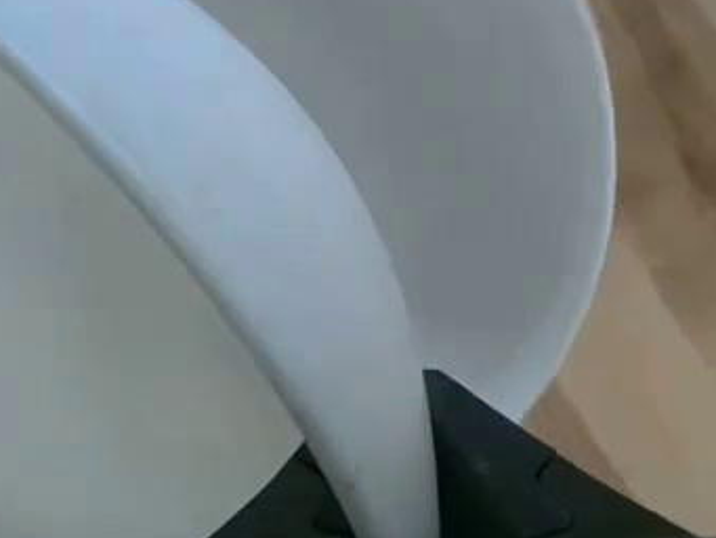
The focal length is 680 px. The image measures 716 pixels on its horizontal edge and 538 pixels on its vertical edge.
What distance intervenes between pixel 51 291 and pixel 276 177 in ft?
0.24

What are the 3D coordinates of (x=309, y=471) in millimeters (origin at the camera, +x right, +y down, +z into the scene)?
(-5, 21, 70)

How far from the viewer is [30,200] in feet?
0.41

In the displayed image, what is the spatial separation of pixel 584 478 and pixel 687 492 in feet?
0.68

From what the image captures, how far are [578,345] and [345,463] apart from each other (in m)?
0.19

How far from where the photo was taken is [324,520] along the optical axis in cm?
6.1

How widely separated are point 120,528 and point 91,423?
2.2 cm

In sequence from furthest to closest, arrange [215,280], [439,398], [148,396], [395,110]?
[395,110] > [148,396] > [439,398] > [215,280]

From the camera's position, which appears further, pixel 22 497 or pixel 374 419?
pixel 22 497

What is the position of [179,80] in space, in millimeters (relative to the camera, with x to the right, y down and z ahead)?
(-18, -19, 70)

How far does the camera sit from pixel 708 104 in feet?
0.70

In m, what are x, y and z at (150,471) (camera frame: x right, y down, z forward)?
(-0.040, 0.039, 0.131)

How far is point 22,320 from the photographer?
13.1 cm

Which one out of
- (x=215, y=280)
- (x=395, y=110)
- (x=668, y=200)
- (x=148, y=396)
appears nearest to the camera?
(x=215, y=280)

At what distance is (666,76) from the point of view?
0.704ft

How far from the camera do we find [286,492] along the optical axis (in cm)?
6.5

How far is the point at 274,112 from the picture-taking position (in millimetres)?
81

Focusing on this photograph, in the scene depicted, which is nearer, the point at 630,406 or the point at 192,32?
the point at 192,32

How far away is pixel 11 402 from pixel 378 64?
0.14 metres

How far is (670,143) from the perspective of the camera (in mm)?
219

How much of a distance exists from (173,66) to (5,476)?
10.5 cm

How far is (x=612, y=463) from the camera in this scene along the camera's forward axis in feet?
0.81

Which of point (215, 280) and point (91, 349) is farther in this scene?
point (91, 349)
